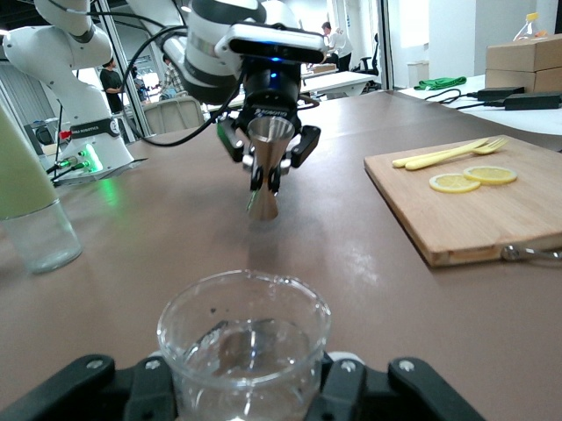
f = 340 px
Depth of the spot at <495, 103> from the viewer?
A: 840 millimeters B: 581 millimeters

A

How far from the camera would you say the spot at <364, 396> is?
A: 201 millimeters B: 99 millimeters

B

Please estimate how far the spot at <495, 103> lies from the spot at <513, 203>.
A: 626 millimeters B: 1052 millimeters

A

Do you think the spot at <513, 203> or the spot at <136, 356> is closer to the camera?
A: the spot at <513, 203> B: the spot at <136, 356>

B

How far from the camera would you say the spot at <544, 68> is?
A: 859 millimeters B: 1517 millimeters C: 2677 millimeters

A

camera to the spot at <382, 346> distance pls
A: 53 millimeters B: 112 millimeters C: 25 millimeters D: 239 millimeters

D

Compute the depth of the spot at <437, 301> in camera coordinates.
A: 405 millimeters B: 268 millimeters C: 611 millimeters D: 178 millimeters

B

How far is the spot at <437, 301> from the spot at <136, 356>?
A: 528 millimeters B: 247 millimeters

B

